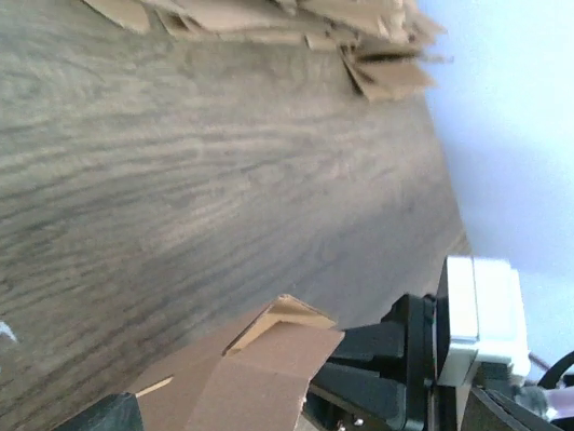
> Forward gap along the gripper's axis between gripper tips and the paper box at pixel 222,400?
Something like 0.7 inches.
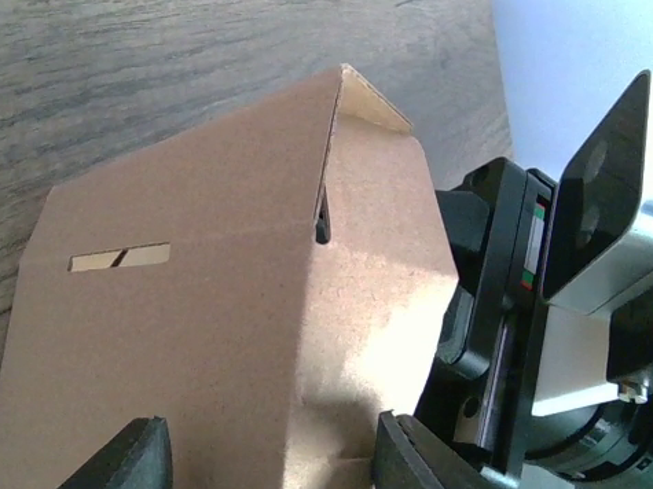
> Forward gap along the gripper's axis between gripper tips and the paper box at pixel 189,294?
Something like 1.0 inches.
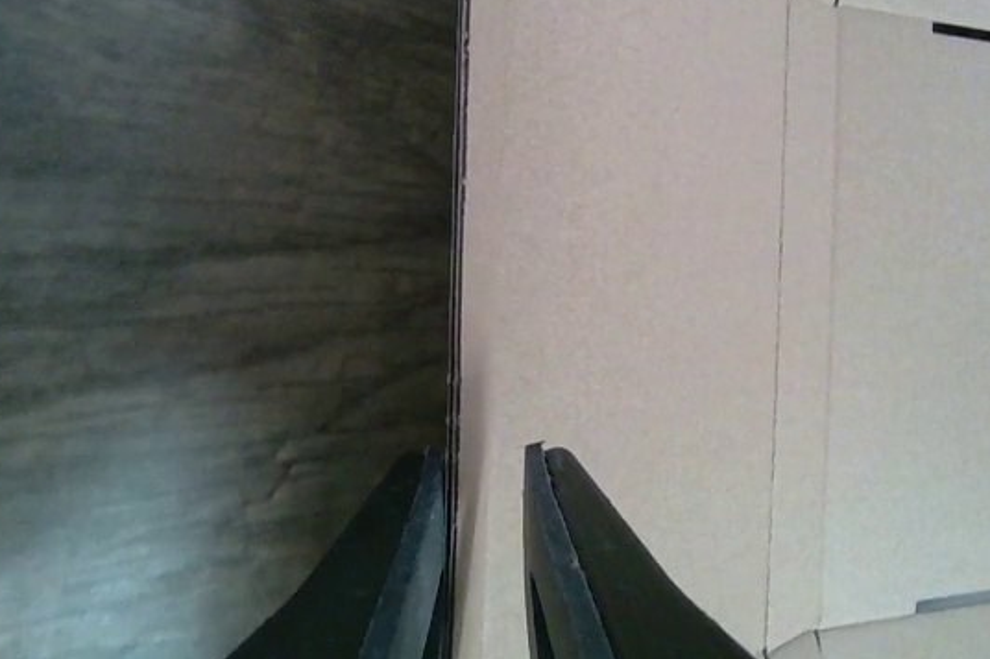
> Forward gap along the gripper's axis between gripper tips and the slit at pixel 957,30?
Something like 6.9 inches.
